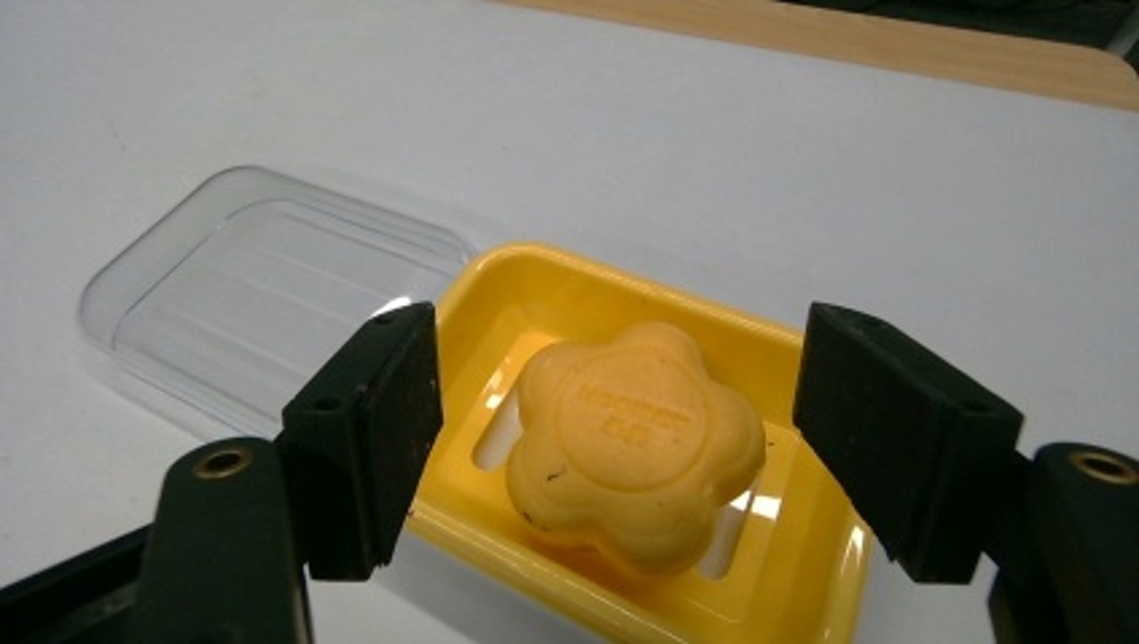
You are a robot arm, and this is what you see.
Prompt: Quick one: is the yellow flower-shaped soap under 0.082 m wide?
Options: No | Yes
Response: Yes

Prompt: How far from the camera would you say the yellow soap dish is?
Options: 0.411 m | 0.623 m | 0.272 m | 0.179 m
Response: 0.179 m

